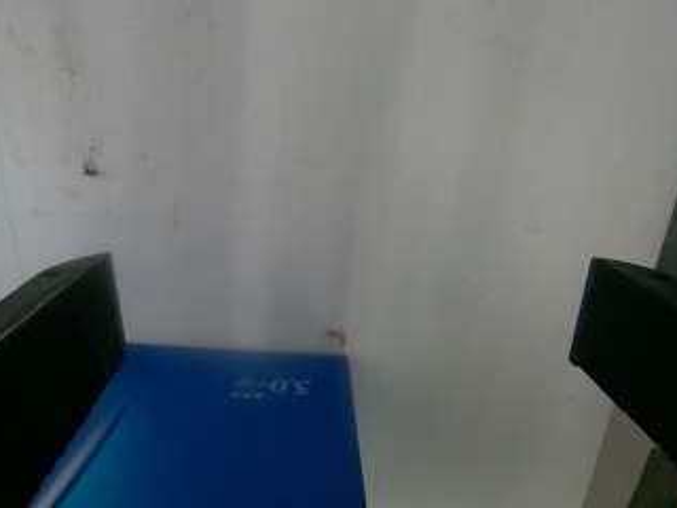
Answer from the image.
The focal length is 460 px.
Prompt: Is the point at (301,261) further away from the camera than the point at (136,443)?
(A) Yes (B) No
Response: A

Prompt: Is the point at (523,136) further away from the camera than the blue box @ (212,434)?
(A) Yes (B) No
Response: A

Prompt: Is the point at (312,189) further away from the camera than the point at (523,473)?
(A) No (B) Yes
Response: A

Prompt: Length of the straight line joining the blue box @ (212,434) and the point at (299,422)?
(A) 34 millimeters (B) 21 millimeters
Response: A

